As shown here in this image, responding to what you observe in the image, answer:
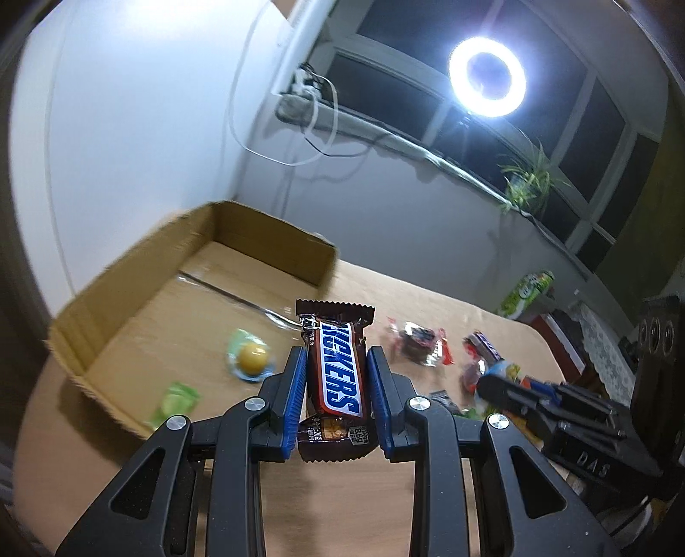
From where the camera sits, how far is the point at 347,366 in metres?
0.107

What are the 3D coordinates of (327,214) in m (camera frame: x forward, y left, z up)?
(0.774, 0.044, 0.190)

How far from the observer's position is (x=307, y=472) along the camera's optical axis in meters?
0.159

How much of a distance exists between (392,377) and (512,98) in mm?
940

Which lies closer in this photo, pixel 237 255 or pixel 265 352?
pixel 265 352

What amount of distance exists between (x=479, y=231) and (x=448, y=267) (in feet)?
0.553

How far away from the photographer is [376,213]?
30.33 inches

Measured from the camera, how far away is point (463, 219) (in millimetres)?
777

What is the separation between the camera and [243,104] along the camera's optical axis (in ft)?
1.481

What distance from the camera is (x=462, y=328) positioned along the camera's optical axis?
395 mm

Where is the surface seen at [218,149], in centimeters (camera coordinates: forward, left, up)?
(44.5, 24.6, 26.0)

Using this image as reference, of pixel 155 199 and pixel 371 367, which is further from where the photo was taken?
pixel 155 199

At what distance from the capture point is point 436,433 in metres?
0.061

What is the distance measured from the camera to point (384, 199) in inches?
29.35

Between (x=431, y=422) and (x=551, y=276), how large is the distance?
1149mm

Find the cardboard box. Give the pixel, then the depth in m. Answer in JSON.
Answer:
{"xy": [126, 275], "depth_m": 0.171}

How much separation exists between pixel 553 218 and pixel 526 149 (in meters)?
1.235

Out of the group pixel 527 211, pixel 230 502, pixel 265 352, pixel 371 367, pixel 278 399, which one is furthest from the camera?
pixel 527 211
